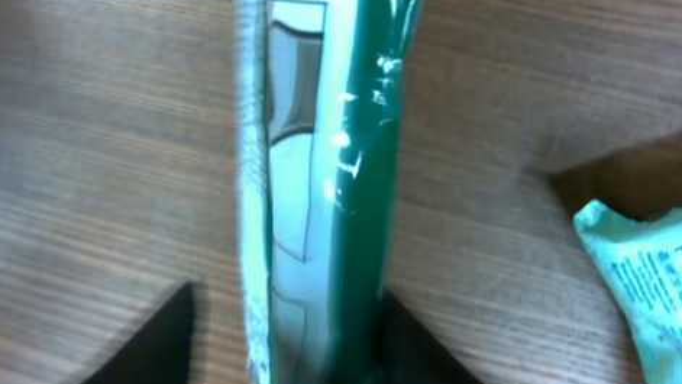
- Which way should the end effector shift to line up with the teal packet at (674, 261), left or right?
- right
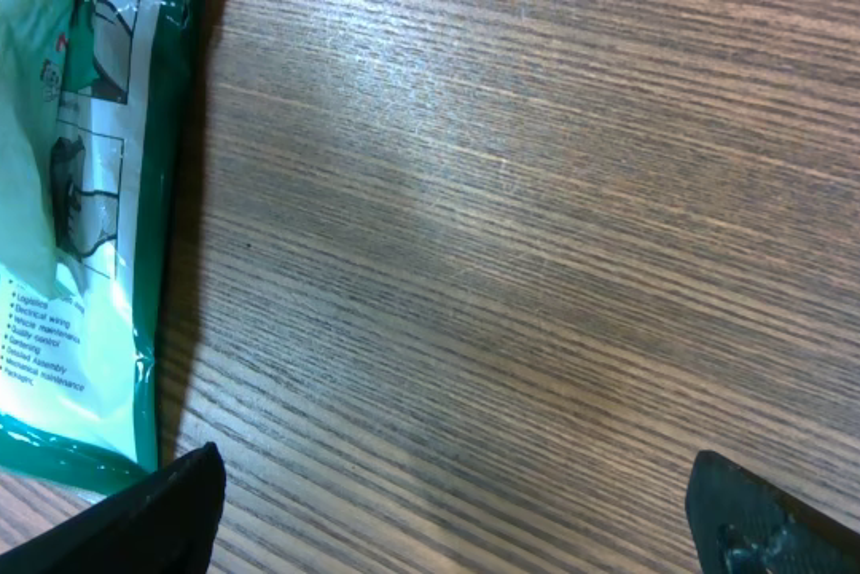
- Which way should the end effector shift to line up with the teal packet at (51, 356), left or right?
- left
